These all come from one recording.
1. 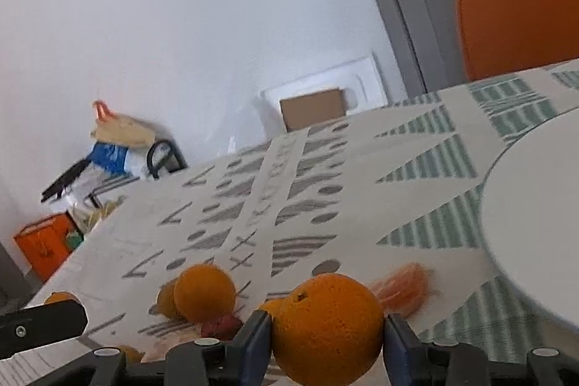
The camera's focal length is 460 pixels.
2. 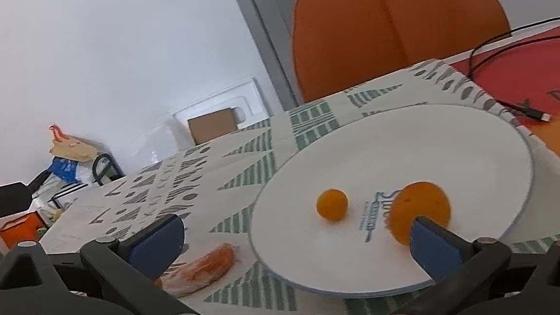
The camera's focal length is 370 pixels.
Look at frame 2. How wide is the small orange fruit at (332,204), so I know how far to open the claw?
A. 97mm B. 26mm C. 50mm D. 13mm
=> B
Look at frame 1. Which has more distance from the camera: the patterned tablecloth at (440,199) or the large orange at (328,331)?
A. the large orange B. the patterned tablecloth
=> B
